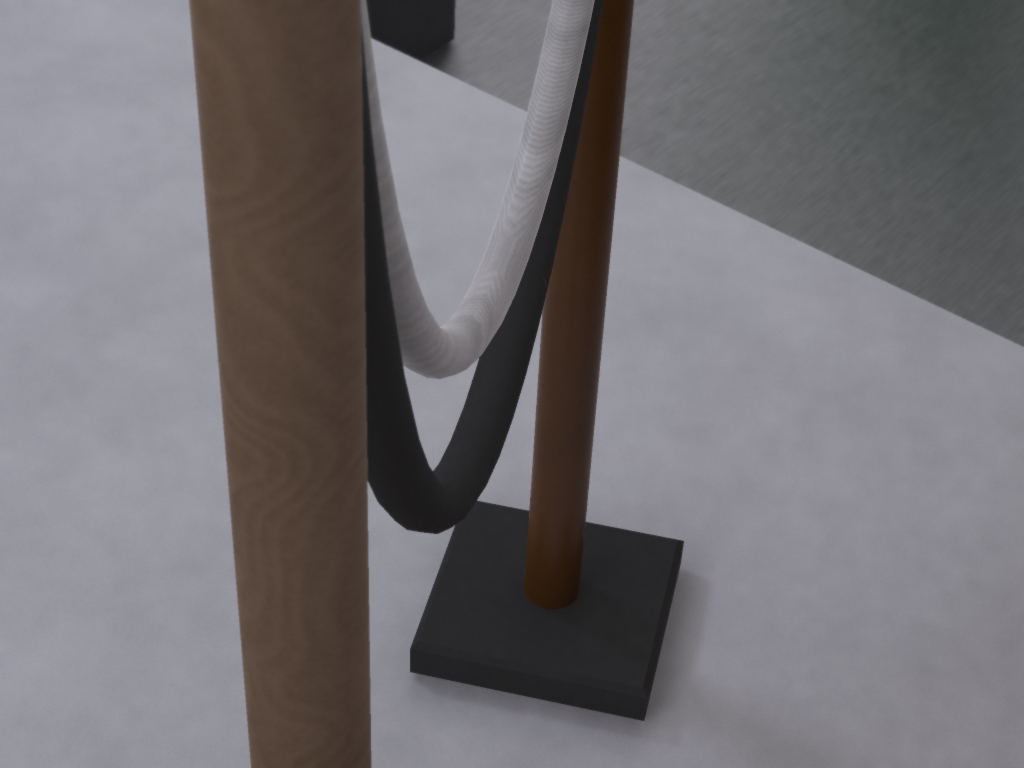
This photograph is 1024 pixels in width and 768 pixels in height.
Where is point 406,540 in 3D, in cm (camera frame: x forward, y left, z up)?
(64.5, 3.6, -5.3)

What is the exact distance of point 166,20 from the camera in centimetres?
89.5

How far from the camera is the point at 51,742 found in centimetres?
57.5

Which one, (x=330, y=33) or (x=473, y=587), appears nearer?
(x=330, y=33)

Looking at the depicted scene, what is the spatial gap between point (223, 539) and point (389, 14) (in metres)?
1.663

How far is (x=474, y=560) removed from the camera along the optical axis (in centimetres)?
61.8

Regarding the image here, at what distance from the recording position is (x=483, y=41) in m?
2.337

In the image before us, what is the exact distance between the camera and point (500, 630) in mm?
596

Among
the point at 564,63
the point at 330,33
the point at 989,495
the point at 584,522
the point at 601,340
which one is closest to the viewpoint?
the point at 330,33

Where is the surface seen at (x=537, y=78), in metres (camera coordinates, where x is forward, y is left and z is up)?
(0.425, -0.006, 0.068)

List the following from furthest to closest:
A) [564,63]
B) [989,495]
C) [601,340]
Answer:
[989,495], [601,340], [564,63]

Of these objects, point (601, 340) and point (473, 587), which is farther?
point (473, 587)

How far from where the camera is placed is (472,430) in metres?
0.405

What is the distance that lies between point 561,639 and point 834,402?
0.170 metres

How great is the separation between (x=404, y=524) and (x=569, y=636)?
0.837 feet

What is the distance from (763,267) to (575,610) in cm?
21.9

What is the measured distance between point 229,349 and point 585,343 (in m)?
0.298

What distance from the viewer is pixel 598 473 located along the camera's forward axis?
2.210 feet

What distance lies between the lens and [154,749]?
575 millimetres

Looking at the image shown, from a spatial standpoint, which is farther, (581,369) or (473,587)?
(473,587)

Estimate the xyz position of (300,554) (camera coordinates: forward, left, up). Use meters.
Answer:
(0.260, 0.029, -0.023)

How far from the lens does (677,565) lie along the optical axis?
2.043 feet

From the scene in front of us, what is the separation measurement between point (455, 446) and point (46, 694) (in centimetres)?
24.5
